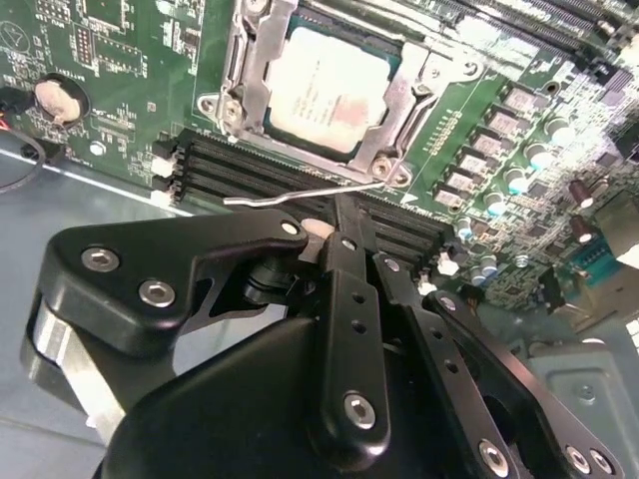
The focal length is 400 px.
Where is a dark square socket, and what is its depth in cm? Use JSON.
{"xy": [247, 61], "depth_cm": 15.5}
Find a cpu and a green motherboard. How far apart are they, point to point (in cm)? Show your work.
Cpu: at (325, 94), depth ≈ 15.8 cm
Green motherboard: at (130, 61), depth ≈ 16.9 cm
Gap across the image ≈ 8.6 cm
Depth gap = 16.9 - 15.8 = 1.1 cm
Distance = √(gap across the image² + depth gap²) = √(8.6² + 1.1²) = 8.7 cm
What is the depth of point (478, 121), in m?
0.164
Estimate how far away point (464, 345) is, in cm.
10.6
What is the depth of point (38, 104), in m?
0.191
